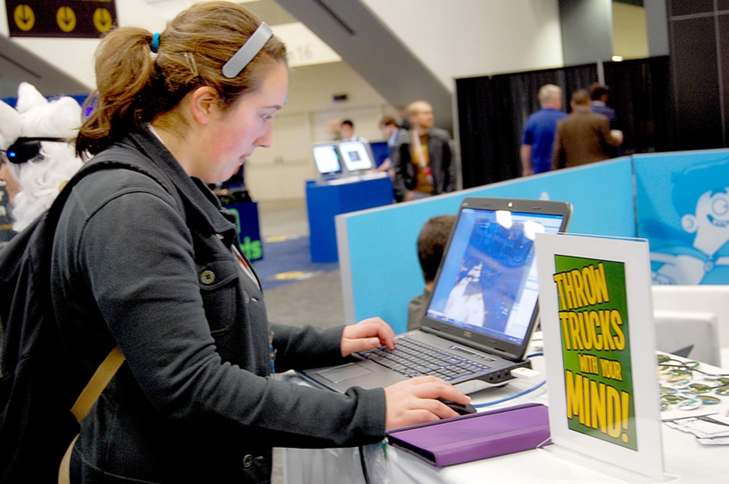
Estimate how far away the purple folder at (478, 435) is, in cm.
99.2
